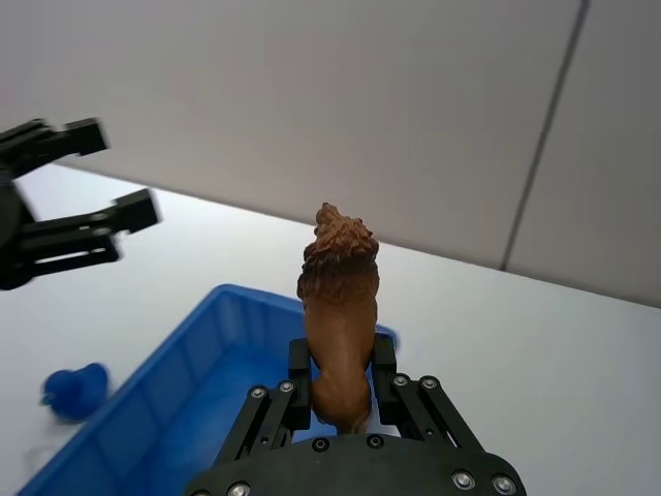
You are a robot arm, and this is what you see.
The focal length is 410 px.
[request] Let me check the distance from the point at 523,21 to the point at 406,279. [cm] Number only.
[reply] 29.8
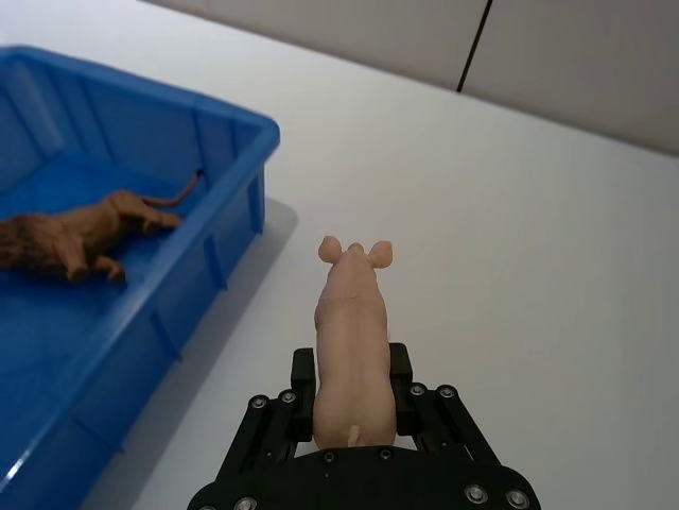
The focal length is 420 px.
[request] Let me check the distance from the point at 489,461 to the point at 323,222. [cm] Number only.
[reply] 19.3
